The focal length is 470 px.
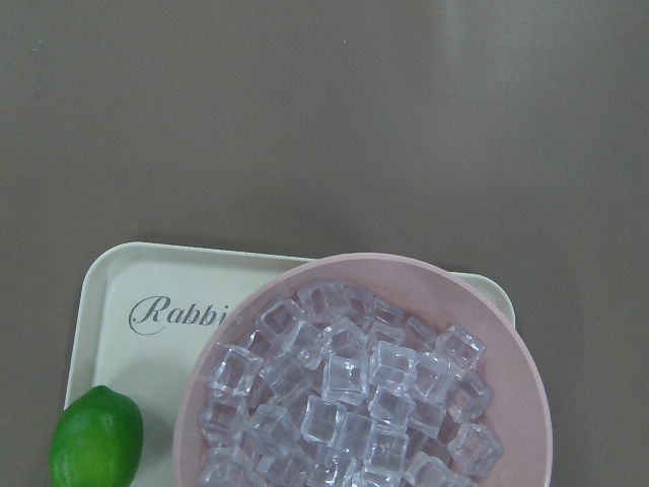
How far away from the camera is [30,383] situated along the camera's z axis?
0.32 meters

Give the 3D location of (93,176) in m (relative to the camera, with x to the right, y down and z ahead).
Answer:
(-0.166, -0.051, 0.339)

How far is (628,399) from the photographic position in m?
0.37

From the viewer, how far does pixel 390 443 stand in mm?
279

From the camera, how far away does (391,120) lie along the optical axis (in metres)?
0.37

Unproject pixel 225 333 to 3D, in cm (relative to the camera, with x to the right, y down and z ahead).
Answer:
(-5.2, 4.5, 24.5)

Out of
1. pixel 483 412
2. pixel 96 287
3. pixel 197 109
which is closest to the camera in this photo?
pixel 483 412

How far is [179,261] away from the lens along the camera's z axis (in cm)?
33.7

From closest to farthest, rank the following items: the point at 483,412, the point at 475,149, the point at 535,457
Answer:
the point at 535,457 → the point at 483,412 → the point at 475,149

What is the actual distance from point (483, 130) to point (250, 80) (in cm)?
18.9

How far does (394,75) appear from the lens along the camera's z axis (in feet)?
1.24

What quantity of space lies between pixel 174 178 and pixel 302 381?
176 millimetres

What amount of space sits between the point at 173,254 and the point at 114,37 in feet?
0.56

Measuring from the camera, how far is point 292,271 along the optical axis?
0.815 feet

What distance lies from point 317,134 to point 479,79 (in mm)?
143

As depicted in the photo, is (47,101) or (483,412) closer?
(483,412)

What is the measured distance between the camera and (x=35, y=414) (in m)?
0.32

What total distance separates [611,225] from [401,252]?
181 millimetres

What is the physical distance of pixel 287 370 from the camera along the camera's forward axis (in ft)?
0.91

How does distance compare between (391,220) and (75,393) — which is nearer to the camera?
(75,393)

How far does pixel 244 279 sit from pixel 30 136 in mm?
184

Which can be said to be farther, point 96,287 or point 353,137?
point 353,137

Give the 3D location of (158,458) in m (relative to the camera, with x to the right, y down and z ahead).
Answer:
(-0.113, 0.144, 0.320)
